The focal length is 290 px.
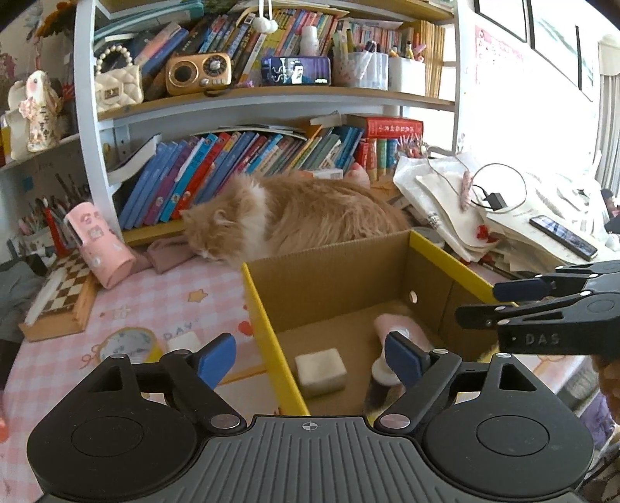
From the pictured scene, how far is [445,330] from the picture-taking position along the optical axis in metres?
0.35

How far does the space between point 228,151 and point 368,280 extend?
0.44 meters

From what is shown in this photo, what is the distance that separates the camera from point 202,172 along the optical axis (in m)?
0.61

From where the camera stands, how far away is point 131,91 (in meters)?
0.40

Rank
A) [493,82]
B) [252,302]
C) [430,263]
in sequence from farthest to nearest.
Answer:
[493,82] > [430,263] > [252,302]

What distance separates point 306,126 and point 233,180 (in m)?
0.30

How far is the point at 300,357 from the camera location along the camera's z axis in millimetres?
307

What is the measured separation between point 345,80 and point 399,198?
0.31 meters

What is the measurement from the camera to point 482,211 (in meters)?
0.55

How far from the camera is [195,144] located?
571 mm

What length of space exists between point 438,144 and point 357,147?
29.9 cm

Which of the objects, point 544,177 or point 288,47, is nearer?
point 288,47

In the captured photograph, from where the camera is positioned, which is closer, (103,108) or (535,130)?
(103,108)

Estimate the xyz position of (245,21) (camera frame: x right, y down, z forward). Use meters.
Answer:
(-0.149, -0.553, 0.464)

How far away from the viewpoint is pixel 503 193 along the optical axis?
623mm

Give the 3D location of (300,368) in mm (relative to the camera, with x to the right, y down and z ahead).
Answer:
(-12, 107, 294)

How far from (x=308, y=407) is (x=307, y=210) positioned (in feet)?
1.04

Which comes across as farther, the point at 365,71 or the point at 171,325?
the point at 365,71

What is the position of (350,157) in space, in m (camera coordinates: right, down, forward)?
(0.103, -0.294, 0.730)

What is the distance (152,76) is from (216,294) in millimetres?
485

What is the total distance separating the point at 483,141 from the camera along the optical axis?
1136 mm

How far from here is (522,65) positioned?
987mm

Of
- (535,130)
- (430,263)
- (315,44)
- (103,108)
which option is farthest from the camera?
(535,130)
